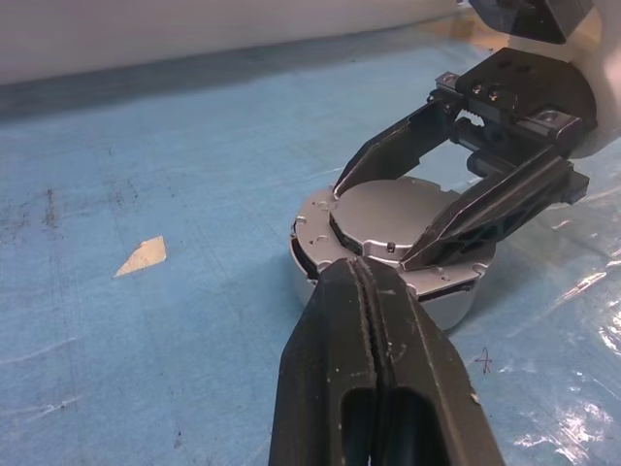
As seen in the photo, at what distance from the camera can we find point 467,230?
0.144m

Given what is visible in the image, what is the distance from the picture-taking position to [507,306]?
7.52 inches

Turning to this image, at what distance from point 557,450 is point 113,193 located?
30.0 centimetres

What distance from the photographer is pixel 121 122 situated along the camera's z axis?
388 mm

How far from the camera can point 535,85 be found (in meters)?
0.156

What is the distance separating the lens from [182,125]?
1.245ft

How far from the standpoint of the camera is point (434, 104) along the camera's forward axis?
191mm

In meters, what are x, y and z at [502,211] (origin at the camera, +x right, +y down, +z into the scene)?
(0.073, -0.010, 0.143)

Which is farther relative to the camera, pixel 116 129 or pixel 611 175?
pixel 116 129

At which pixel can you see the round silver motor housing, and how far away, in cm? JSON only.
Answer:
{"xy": [456, 301], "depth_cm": 16.2}

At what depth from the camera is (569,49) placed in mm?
156

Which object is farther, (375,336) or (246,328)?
(246,328)

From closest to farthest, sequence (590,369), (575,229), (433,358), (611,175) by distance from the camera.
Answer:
(433,358) < (590,369) < (575,229) < (611,175)

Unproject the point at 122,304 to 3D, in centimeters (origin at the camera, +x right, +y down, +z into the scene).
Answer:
(-9.7, 3.6, 19.8)

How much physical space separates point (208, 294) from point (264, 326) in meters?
0.038

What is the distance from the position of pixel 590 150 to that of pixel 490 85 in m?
0.055

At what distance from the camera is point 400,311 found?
2.83 inches
